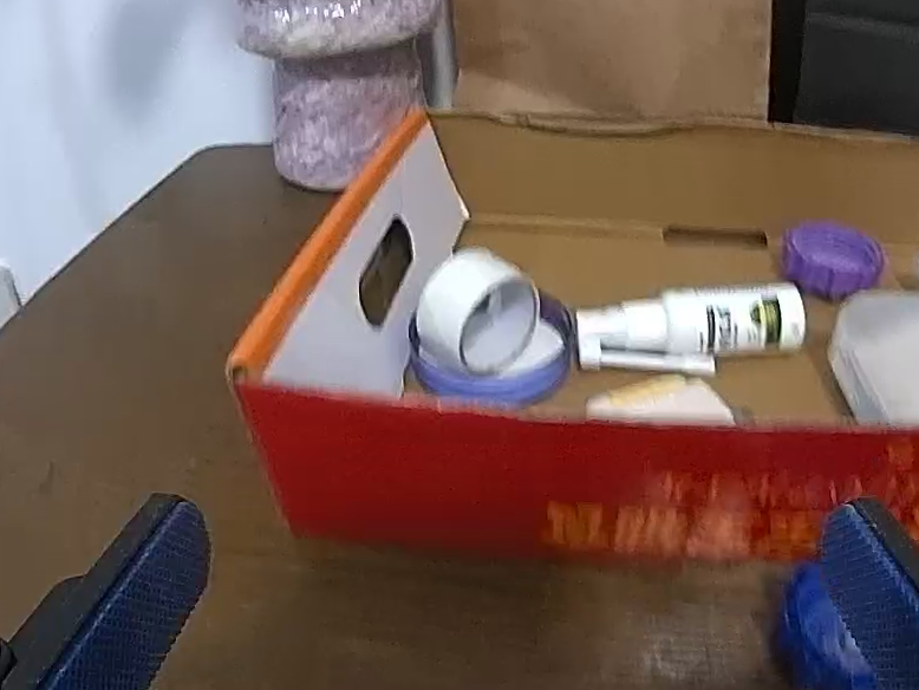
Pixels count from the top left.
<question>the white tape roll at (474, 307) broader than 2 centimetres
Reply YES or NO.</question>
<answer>YES</answer>
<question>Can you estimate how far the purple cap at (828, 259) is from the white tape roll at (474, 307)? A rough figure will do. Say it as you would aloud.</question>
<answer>Eighteen centimetres</answer>
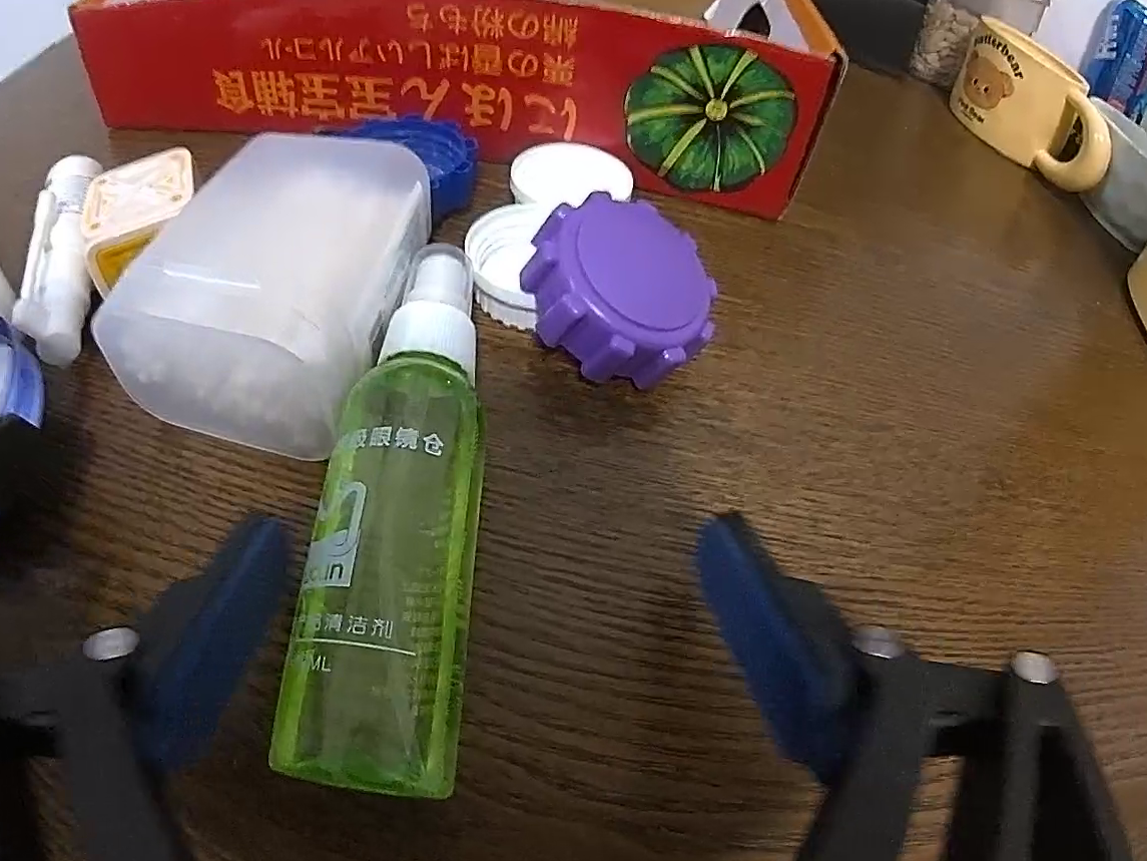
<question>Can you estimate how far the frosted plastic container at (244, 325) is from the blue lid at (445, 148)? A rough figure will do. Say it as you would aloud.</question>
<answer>Eleven centimetres</answer>
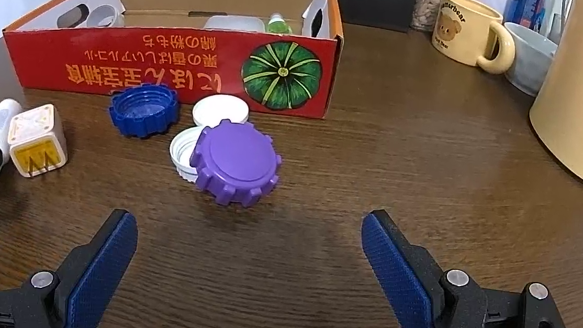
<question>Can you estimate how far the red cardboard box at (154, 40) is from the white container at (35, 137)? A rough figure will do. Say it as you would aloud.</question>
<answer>Eleven centimetres</answer>
